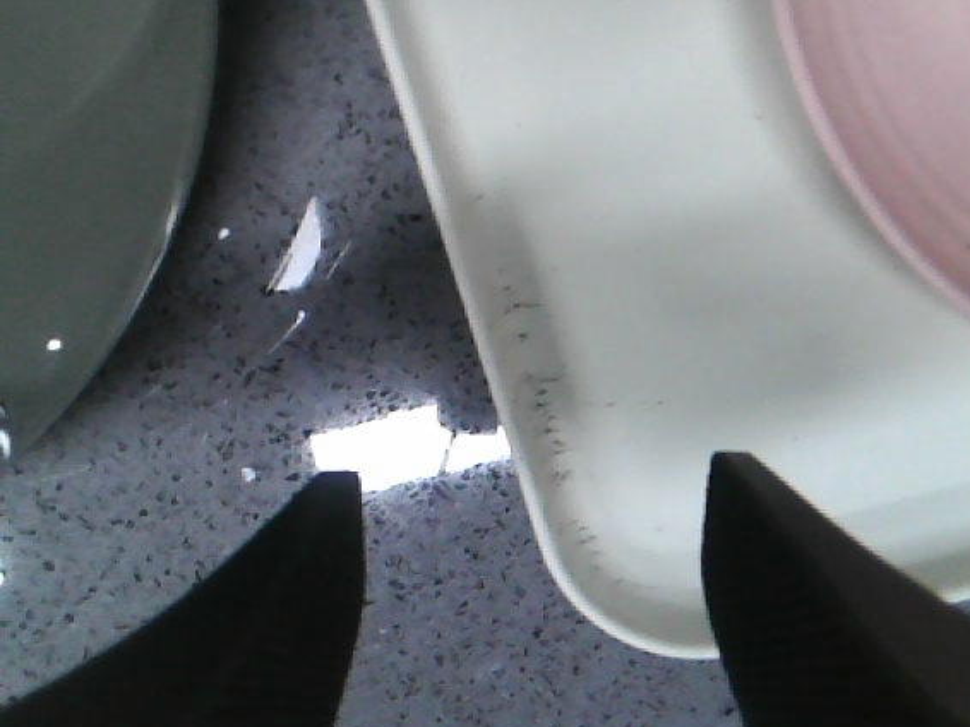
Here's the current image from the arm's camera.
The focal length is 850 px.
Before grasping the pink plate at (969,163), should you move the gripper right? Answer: yes
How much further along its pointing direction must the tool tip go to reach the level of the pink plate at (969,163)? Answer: Approx. 2.8 in.
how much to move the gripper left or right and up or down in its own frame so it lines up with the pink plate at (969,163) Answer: Right by 3.6 in, then up by 1.3 in.
